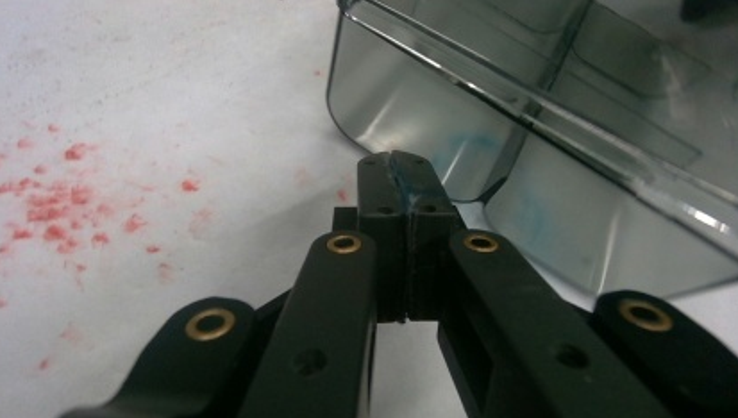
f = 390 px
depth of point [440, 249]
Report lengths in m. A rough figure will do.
0.08 metres
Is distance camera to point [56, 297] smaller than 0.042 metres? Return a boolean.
false
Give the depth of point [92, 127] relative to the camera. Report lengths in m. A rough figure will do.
0.12 metres
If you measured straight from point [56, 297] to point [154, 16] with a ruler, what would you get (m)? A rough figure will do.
0.11 metres
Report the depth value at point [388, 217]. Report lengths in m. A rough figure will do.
0.08 metres
